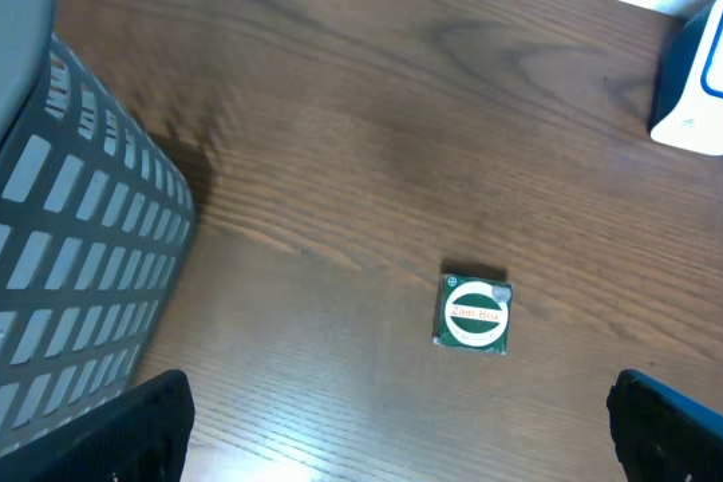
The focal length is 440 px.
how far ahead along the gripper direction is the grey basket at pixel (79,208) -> 121 mm.
